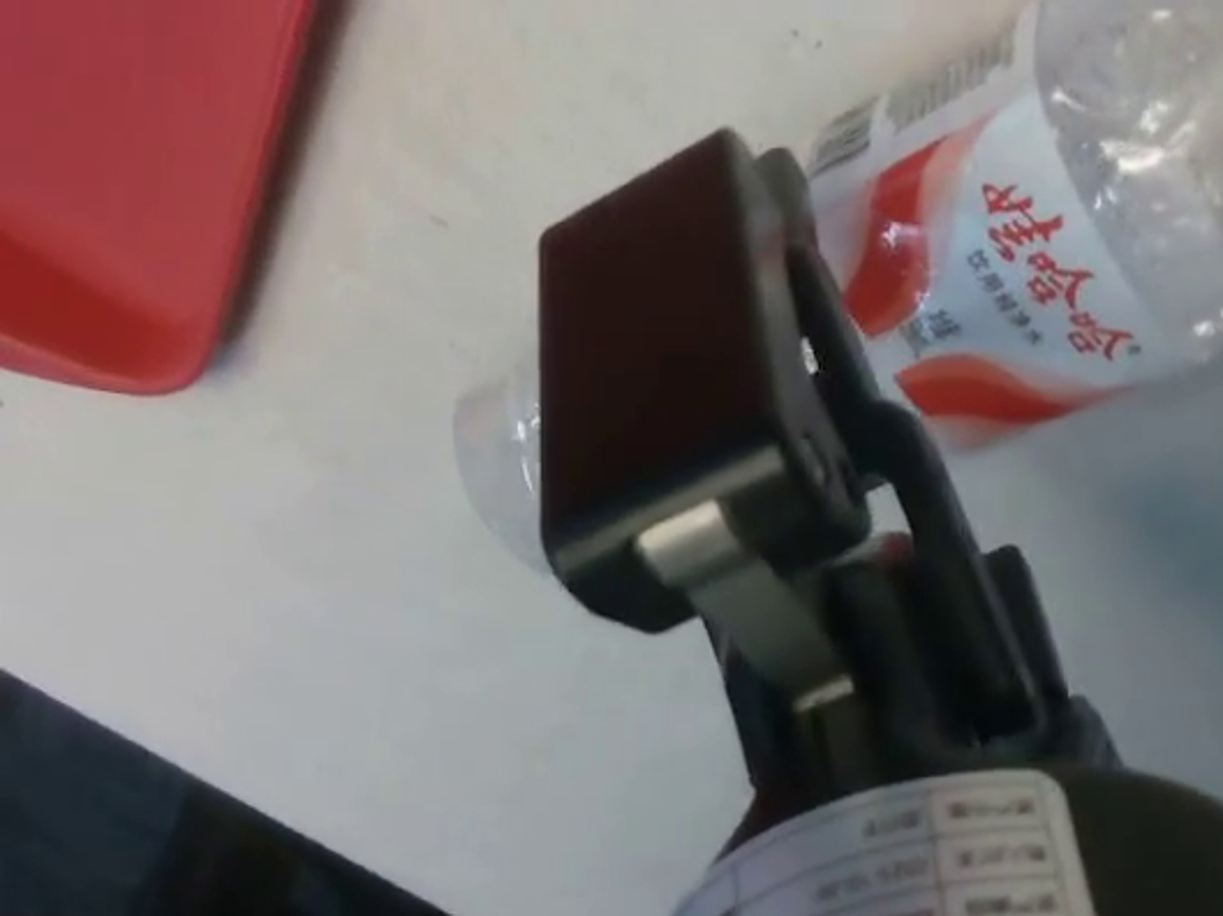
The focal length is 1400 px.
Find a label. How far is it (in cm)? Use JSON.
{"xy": [999, 313], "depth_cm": 23.9}
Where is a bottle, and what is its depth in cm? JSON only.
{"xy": [1064, 213], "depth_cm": 22.3}
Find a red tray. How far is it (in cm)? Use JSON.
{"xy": [121, 121], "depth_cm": 34.2}
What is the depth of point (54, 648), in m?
0.534
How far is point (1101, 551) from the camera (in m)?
0.343
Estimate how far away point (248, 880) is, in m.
1.565
